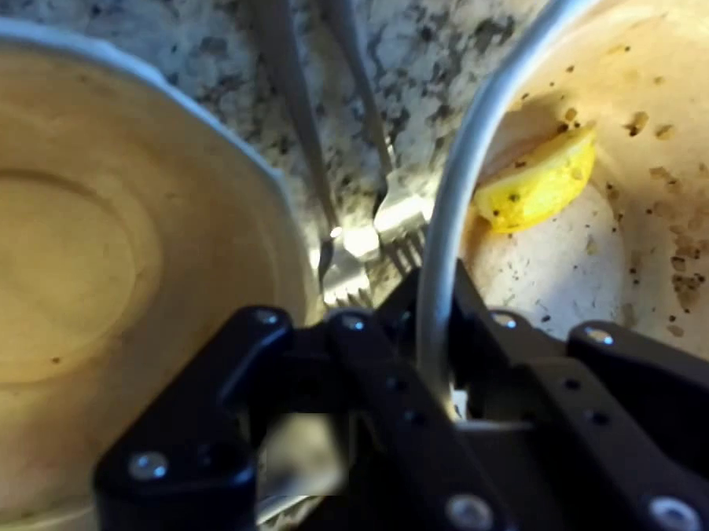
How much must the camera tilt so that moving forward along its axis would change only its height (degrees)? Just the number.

39

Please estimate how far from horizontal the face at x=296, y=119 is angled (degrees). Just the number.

0

